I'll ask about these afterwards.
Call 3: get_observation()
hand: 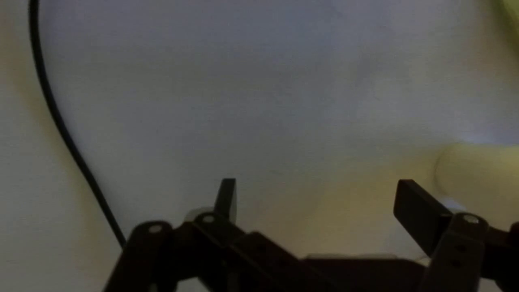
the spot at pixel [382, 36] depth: 269 mm
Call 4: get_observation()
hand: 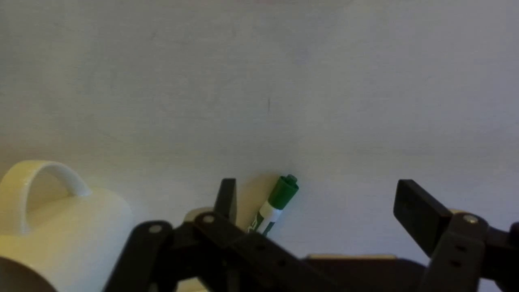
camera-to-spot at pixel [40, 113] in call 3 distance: 246 mm
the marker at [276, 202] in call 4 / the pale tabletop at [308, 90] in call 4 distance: 96 mm
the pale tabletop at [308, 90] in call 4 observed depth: 234 mm
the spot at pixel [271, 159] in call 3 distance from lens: 282 mm
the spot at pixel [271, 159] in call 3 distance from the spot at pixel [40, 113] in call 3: 199 mm
